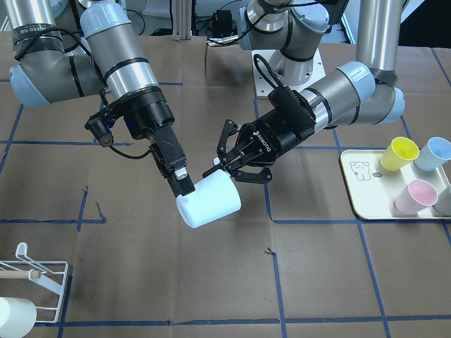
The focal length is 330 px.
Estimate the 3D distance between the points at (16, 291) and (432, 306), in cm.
96.4
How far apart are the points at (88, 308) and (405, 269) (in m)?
0.77
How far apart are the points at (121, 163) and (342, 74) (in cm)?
61.9
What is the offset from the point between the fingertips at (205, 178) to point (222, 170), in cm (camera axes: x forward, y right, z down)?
-1.4, 2.7, -1.4
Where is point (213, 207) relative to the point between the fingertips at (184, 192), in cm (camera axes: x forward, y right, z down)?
-1.6, 4.7, 2.2
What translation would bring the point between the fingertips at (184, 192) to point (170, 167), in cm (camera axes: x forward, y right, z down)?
-5.7, -1.7, -4.0
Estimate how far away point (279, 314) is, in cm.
75.2
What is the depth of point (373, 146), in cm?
99.4
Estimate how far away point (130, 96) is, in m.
0.50
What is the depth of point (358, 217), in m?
0.88
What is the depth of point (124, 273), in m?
0.78
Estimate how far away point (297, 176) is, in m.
0.94
